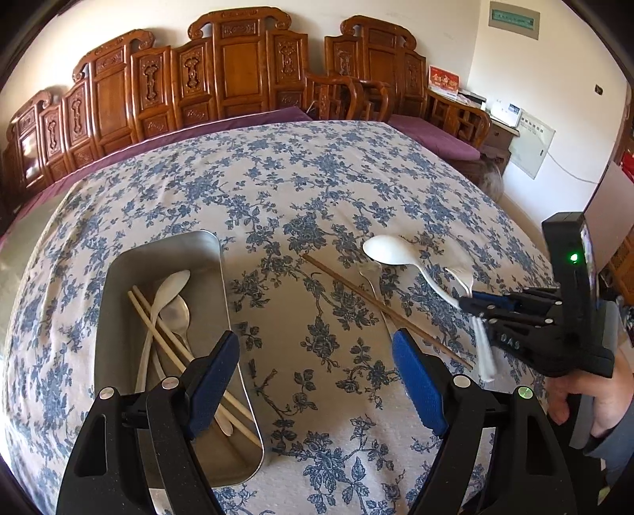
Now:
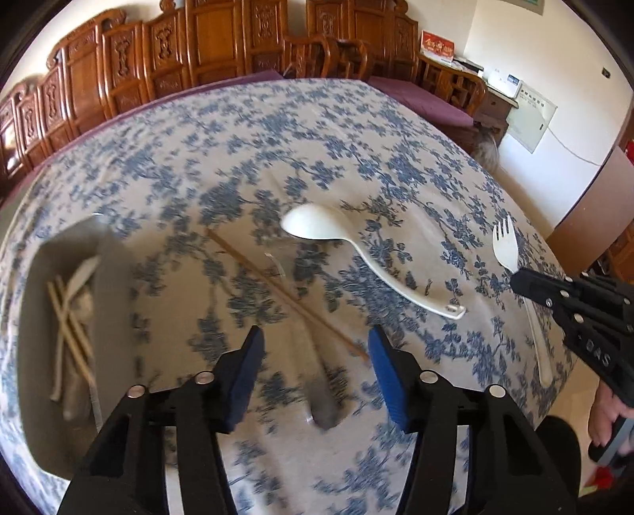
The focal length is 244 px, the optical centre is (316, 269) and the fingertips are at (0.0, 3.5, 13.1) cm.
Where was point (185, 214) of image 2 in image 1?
[273, 240]
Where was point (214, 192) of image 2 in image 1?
[296, 224]
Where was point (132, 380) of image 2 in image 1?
[249, 380]
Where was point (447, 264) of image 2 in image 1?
[477, 281]
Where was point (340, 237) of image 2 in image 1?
[411, 262]
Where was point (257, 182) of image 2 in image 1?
[331, 217]
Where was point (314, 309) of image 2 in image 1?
[400, 314]
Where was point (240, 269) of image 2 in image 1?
[336, 286]
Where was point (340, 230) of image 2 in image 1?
[411, 257]
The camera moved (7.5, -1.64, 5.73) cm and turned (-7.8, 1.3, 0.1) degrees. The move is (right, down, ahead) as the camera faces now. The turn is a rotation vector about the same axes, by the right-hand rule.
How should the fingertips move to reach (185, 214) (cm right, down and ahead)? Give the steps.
Match in image 1: (273, 240)
Lens distortion: too large to triangulate
Estimated depth ≈ 21.6 cm
Right of the camera ≈ -13.2 cm
Down from the camera ≈ -5.5 cm
From the fingertips = (right, down, depth) - fingertips = (-13.2, -5.5, 21.6) - (0.0, 3.5, 13.1) = (-13.2, -9.0, 8.5) cm
Between the fingers? no
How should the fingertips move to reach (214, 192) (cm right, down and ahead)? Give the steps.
Match in image 1: (296, 224)
Lens distortion: too large to triangulate
Estimated depth ≈ 23.4 cm
Right of the camera ≈ -10.8 cm
Down from the camera ≈ -8.2 cm
From the fingertips = (right, down, depth) - fingertips = (-10.8, -8.2, 23.4) - (0.0, 3.5, 13.1) = (-10.8, -11.7, 10.3) cm
Between the fingers? no
